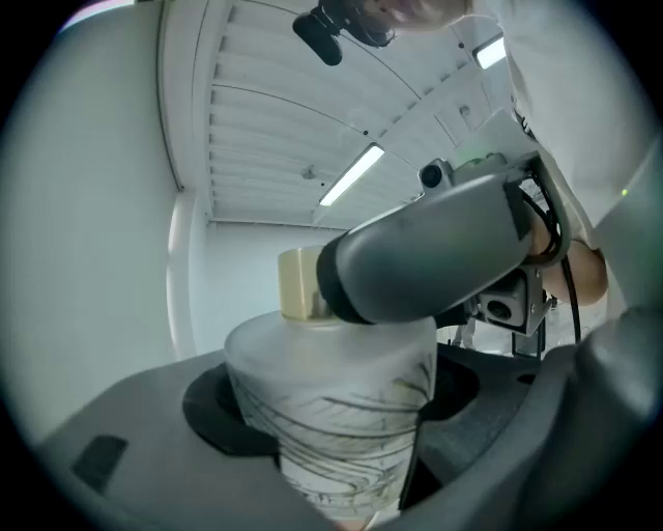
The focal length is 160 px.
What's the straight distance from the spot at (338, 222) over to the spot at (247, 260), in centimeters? That's roughly 223.5 cm.
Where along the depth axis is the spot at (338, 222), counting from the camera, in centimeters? Somewhere near 373.0 cm.
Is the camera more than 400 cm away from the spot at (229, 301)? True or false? false
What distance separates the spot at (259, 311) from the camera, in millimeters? Roughly 2469 mm from the viewpoint.
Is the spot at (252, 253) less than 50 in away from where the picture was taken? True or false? false
